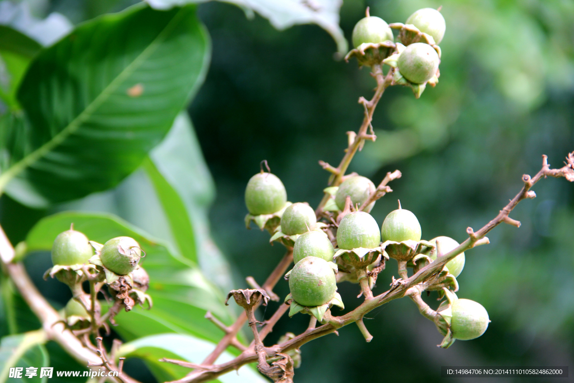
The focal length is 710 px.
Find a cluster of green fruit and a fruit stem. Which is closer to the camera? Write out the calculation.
Cluster of green fruit: at (353, 245), depth: about 29.4 cm
Fruit stem: at (361, 132), depth: about 34.1 cm
Comparison: 29.4 < 34.1
Closer: cluster of green fruit
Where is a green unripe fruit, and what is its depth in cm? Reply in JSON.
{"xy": [312, 282], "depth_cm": 28.3}
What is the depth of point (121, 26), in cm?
47.5
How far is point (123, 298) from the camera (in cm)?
31.6
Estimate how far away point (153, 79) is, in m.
0.49
